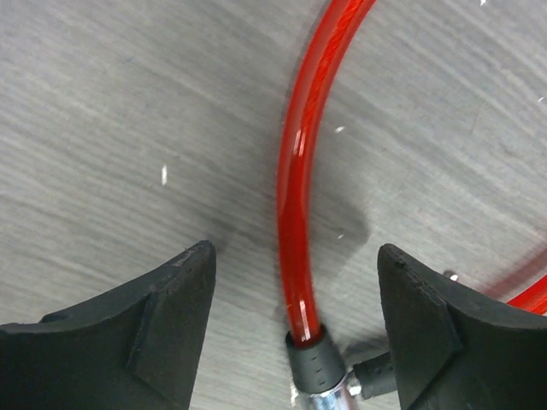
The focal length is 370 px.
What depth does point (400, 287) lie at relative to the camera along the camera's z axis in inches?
4.33

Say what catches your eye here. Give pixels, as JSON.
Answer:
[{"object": "red cable lock", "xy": [293, 196]}]

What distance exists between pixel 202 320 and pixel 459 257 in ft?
0.379

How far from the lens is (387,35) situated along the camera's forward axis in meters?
0.132

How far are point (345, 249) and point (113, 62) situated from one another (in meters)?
0.112

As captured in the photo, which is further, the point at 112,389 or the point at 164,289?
the point at 164,289

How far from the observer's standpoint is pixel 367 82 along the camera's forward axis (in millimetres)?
136

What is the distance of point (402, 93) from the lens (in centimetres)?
13.8

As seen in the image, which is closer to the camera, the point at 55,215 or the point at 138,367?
the point at 138,367

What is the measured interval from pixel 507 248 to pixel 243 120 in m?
0.133

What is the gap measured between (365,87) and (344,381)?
0.393 ft

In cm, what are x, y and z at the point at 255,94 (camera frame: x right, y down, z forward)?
(-0.6, -4.0, 13.4)

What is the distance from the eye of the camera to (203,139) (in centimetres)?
13.8

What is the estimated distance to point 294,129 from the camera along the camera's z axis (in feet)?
0.432

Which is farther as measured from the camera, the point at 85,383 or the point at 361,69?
the point at 361,69

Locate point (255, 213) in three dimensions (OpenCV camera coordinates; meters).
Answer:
(-0.007, 0.003, 0.148)

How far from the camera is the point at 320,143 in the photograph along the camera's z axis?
14.2 cm

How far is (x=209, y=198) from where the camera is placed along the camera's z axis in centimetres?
14.4
